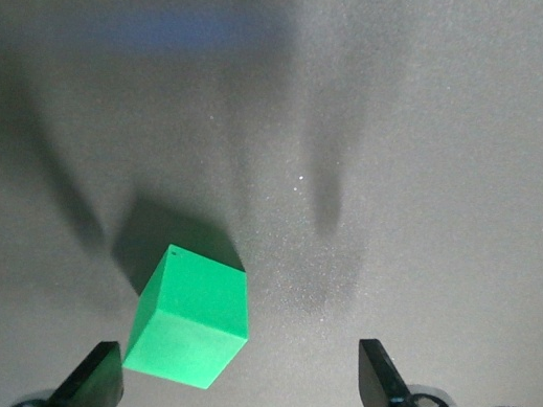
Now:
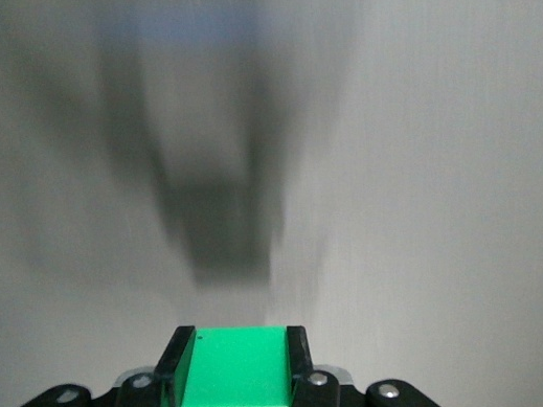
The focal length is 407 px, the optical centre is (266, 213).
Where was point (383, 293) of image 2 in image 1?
[440, 371]
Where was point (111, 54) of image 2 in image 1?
[224, 231]
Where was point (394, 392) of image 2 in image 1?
on the gripper
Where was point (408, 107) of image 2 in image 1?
[474, 247]
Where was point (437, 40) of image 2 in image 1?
[504, 201]
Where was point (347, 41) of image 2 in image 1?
[428, 208]
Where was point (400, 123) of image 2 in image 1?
[466, 259]
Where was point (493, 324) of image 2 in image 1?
[532, 385]
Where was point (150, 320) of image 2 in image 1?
[238, 403]
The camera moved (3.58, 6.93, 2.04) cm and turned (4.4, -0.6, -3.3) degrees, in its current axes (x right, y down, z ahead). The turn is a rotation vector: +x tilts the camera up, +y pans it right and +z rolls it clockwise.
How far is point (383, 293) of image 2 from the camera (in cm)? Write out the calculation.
In image 1: (440, 371)
Lens distortion: small
Without the rotation = (440, 371) rotated by (-4.4, 0.6, 3.3) degrees = (441, 419)
Shift in y = 419 - 293 = 126 px
Pixels from centre = 419 - 213 = 206 px
Depth = (focal length × move down - pixels from centre × move ahead) / shift = (407 × 6.93 - 206 × 2.04) / 126 = (2820.51 - 420.24) / 126 = 2400.27 / 126 = 19.0 cm
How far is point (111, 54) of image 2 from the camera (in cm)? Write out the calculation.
In image 1: (224, 231)
Lens distortion: small
Without the rotation = (224, 231) rotated by (-4.4, 0.6, 3.3) degrees = (226, 260)
Shift in y = 260 - 54 = 206 px
Pixels from centre = 260 - 213 = 47 px
Depth = (focal length × move down - pixels from centre × move ahead) / shift = (407 × 6.93 - 47 × 2.04) / 206 = (2820.51 - 95.88) / 206 = 2724.63 / 206 = 13.2 cm
